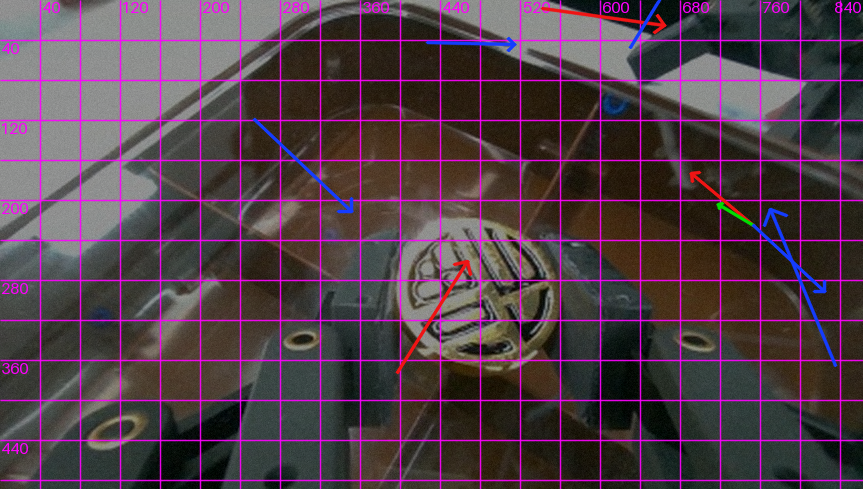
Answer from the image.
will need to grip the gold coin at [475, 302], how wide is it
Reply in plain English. My estimate is 3.4 centimetres.
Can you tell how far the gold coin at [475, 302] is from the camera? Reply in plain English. The camera is 8.9 centimetres from the gold coin at [475, 302].
